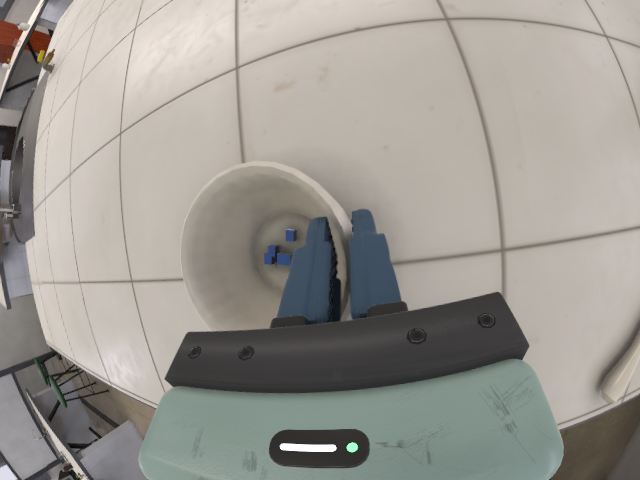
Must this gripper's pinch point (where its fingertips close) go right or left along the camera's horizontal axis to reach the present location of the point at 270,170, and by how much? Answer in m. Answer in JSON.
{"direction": "left", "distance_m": 0.040}

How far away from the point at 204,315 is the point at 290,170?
0.11 m

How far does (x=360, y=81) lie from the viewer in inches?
7.34

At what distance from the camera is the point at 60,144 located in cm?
35.0

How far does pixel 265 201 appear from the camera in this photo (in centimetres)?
18.6

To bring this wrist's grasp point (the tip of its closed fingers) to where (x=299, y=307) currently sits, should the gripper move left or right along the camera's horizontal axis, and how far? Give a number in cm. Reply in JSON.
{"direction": "left", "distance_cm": 2.1}

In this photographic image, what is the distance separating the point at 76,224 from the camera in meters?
0.33

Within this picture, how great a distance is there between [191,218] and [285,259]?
0.07 metres

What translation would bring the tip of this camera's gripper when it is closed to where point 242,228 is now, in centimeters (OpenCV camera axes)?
(-7.2, -0.6, 4.4)

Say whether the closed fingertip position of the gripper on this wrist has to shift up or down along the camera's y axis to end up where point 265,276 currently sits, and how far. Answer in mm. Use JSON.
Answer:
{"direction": "down", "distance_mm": 32}

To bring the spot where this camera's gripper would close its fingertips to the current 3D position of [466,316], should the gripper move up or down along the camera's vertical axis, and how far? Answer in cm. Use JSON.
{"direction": "down", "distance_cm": 2.2}

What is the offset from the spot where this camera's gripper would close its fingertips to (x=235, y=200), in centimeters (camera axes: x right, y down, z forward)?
(-7.3, -2.5, 2.7)

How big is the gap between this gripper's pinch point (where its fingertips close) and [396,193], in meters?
0.06

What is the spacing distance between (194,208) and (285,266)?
8.1 cm

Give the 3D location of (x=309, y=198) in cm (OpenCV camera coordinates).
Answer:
(-0.7, -2.6, 17.0)

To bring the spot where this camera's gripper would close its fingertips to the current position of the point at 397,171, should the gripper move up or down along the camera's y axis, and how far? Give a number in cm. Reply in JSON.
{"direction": "up", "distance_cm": 4.7}

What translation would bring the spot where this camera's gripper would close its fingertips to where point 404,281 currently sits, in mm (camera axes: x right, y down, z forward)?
(49, 34, 40)

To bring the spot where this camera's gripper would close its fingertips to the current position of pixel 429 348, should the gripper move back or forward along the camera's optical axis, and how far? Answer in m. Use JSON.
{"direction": "back", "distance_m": 0.100}

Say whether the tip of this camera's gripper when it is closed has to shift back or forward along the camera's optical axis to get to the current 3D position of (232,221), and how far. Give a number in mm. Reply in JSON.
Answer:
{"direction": "forward", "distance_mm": 37}

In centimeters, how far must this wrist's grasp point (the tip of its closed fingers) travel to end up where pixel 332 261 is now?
2.4
